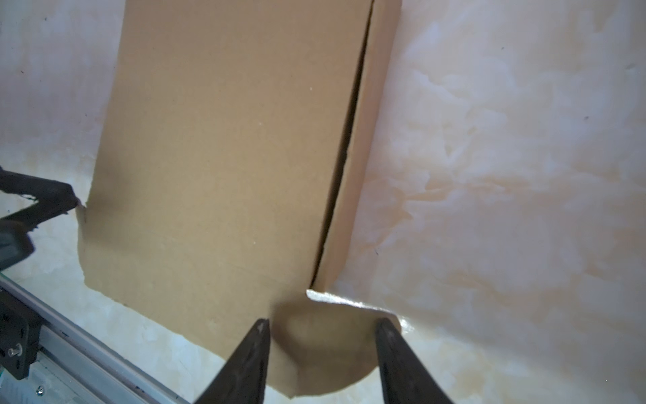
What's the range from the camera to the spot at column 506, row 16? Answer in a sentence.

The depth of the spot at column 506, row 16 is 11.8 centimetres.

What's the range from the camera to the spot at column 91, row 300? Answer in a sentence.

The depth of the spot at column 91, row 300 is 22.8 centimetres.

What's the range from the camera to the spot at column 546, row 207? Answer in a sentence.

The depth of the spot at column 546, row 207 is 11.5 centimetres.

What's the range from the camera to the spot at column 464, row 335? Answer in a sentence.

The depth of the spot at column 464, row 335 is 12.6 centimetres.

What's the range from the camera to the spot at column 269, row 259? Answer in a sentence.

The depth of the spot at column 269, row 259 is 10.0 centimetres.

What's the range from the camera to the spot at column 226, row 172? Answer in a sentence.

The depth of the spot at column 226, row 172 is 10.7 centimetres.

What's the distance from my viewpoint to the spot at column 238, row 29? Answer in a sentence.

The spot at column 238, row 29 sits 10.7 centimetres from the camera.

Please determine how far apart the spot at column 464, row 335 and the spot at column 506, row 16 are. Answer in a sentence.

The distance of the spot at column 464, row 335 from the spot at column 506, row 16 is about 16.2 centimetres.

